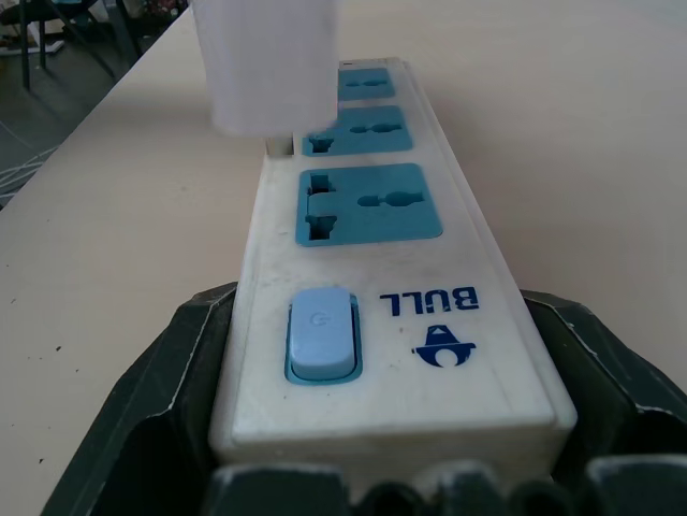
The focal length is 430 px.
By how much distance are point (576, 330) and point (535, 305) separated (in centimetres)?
1.1

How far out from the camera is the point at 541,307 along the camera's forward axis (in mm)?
78

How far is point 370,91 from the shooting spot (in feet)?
0.51

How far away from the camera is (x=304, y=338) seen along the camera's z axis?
6.9 centimetres

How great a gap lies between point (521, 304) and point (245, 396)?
0.164ft

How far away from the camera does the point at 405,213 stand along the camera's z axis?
0.320 feet

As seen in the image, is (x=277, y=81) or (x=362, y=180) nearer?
(x=277, y=81)

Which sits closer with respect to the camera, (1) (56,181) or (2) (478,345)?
(2) (478,345)

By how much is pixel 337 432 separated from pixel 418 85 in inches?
5.53

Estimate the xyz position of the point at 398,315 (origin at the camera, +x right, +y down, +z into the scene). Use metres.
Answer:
(0.011, 0.010, 0.075)

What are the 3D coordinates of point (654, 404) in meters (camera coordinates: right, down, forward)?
(0.043, 0.020, 0.057)

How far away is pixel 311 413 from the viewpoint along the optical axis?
0.206 feet

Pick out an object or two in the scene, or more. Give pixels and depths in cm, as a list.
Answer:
- pale blue rounded switch [323, 334]: 6.9 cm
- power strip [376, 280]: 8.1 cm

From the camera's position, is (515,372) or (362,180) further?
(362,180)

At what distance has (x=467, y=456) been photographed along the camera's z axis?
0.06 meters

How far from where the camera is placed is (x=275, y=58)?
2.92 inches

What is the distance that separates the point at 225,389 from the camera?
0.07m
